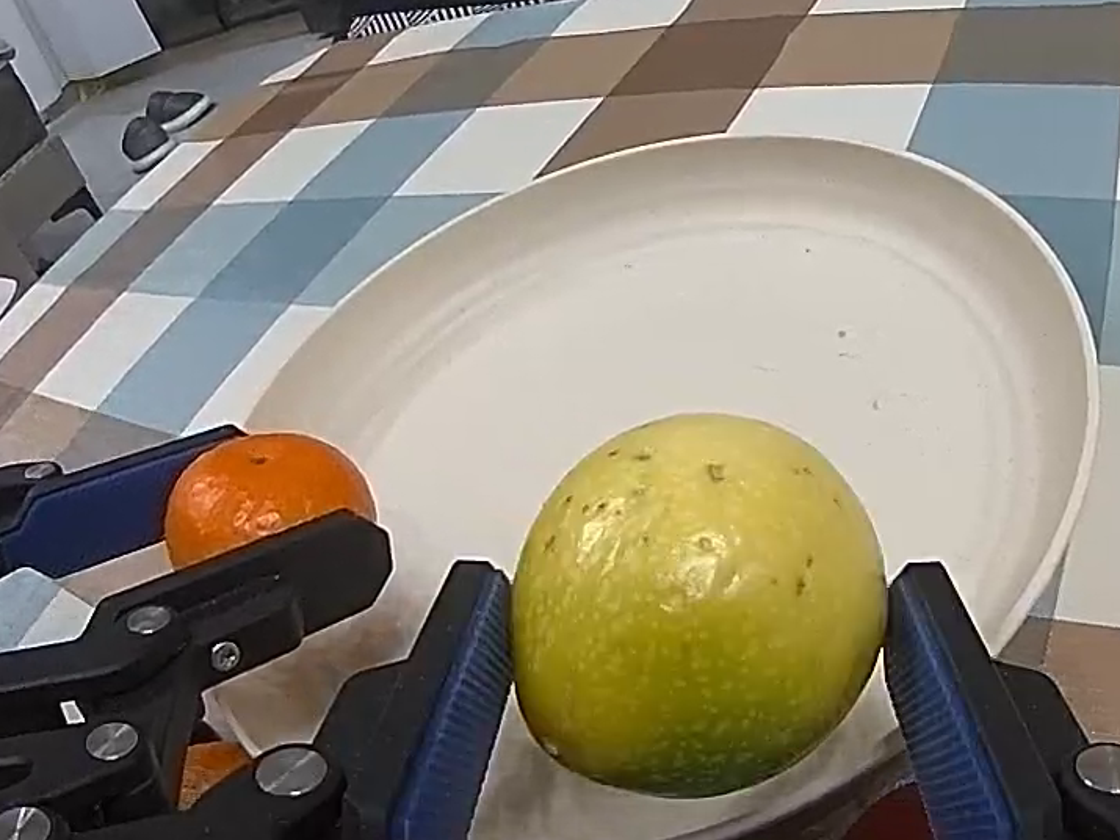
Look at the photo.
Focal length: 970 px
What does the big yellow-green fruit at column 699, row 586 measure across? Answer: 0.044 m.
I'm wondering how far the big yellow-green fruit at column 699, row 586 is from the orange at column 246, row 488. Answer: 0.101 m.
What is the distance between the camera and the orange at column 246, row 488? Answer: 0.160 m.
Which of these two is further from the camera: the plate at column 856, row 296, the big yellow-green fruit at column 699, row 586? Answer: The plate.
